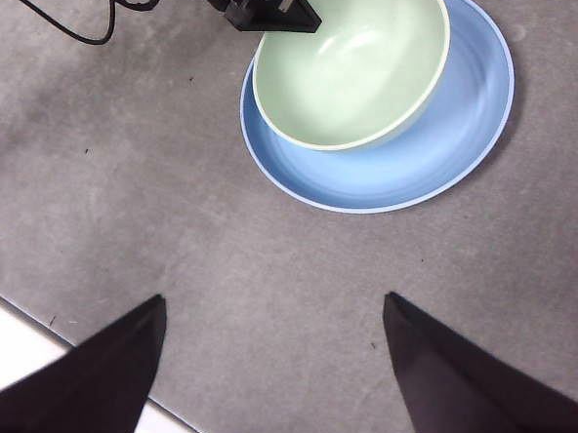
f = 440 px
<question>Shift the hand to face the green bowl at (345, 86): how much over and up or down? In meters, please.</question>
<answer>right by 0.058 metres, then up by 0.031 metres</answer>
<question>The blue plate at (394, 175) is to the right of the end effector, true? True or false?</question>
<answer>true</answer>
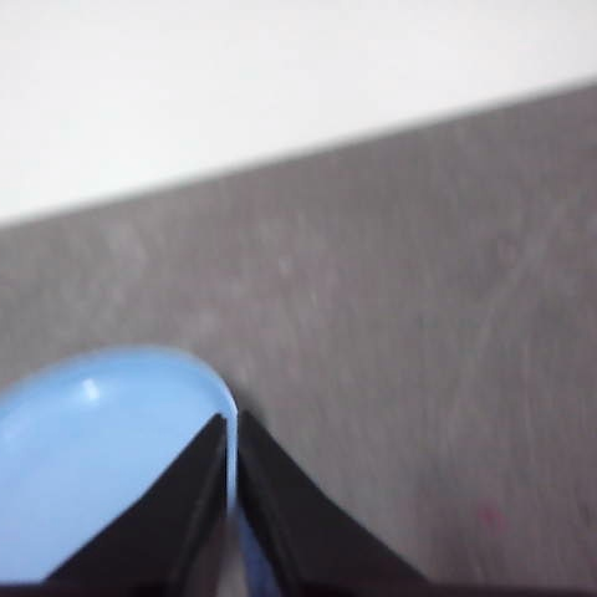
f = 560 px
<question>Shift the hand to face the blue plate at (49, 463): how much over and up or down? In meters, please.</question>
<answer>left by 0.112 metres, then down by 0.151 metres</answer>
